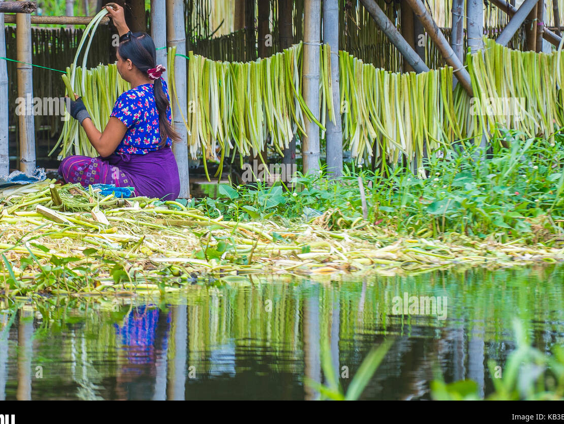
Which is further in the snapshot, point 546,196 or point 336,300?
point 546,196

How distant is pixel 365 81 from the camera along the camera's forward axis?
42.3 ft

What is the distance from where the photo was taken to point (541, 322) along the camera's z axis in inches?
230

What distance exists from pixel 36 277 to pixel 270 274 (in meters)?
1.33

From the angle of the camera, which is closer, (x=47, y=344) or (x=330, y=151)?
(x=47, y=344)

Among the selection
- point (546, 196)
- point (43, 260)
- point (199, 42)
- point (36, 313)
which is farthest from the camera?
point (199, 42)

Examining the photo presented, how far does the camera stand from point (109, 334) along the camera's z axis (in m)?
5.53

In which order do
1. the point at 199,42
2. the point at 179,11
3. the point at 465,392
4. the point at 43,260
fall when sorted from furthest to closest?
the point at 199,42 > the point at 179,11 > the point at 43,260 > the point at 465,392

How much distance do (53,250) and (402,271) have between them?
1746 millimetres

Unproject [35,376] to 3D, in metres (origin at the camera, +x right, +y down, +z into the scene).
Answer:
(-0.71, 0.47, 4.59)

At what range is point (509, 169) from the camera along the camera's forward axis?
9.74 m

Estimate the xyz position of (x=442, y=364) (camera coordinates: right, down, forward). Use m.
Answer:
(0.49, 0.46, 4.83)

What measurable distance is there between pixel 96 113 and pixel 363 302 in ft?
18.5

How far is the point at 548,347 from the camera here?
5136 mm

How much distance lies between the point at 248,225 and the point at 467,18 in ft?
15.6

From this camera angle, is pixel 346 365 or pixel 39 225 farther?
pixel 39 225

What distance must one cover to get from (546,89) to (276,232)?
5186 mm

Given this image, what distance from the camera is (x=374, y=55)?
14612 mm

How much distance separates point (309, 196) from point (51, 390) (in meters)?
6.42

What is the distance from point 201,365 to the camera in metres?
4.86

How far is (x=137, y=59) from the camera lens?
399 inches

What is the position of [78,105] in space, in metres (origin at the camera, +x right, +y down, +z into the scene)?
(-1.31, -0.69, 10.23)

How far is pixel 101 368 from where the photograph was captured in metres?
4.75
